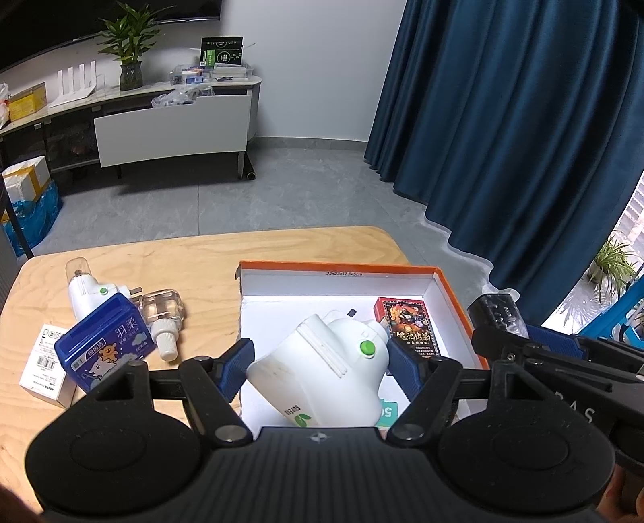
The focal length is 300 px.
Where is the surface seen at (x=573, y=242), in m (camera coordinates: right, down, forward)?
(0.743, -0.094, 0.645)

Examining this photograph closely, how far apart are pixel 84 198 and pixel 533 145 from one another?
1.83 m

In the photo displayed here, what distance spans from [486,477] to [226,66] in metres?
1.49

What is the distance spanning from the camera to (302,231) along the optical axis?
43.3cm

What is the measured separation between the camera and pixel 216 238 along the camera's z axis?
390 mm

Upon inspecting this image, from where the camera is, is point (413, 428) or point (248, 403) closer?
point (413, 428)

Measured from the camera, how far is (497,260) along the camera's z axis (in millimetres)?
1017

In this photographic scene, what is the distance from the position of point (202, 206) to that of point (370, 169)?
3.151ft

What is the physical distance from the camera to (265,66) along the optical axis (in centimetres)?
122.7

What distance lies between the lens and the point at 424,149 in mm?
1240

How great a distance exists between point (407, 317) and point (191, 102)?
104.9 cm

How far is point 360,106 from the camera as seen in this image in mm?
1521

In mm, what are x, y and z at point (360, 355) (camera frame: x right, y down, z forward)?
(18, 35, 129)

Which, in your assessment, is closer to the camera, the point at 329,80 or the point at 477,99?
the point at 477,99

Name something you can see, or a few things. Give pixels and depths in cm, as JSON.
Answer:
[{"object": "orange-rimmed box", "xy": [338, 268], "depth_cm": 31.9}]

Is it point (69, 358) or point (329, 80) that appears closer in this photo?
point (69, 358)

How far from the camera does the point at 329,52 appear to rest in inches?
48.96

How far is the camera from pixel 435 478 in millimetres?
44
